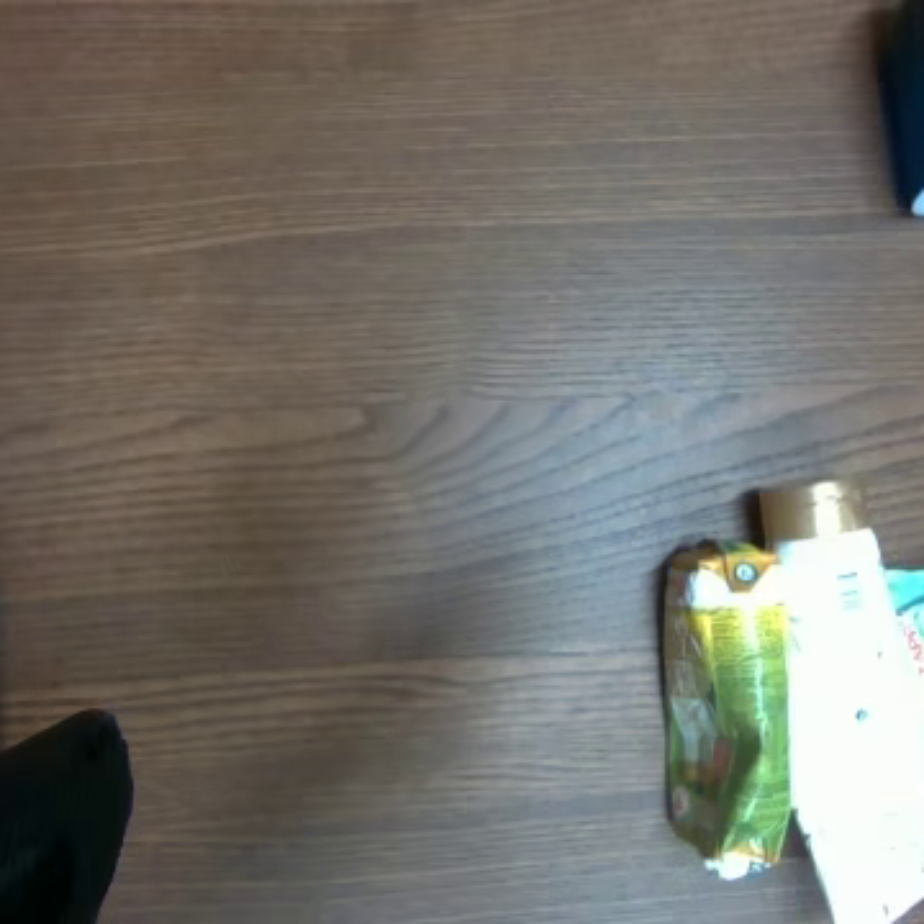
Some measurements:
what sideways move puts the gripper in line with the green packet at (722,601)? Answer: 74mm right.
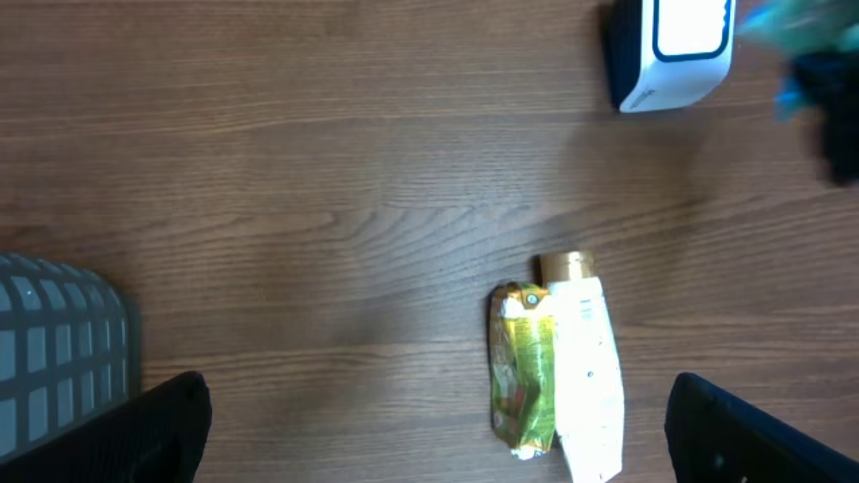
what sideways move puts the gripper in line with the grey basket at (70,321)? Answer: 236mm left.
